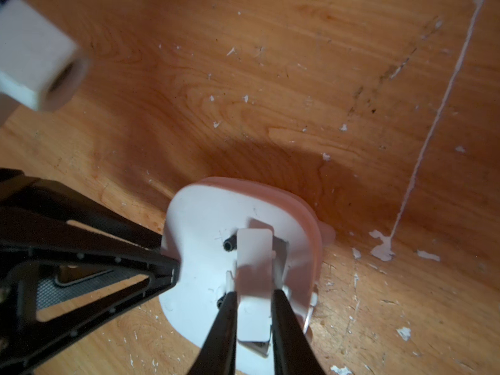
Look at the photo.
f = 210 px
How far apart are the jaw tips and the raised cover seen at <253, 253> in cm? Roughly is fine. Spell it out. Two centimetres.
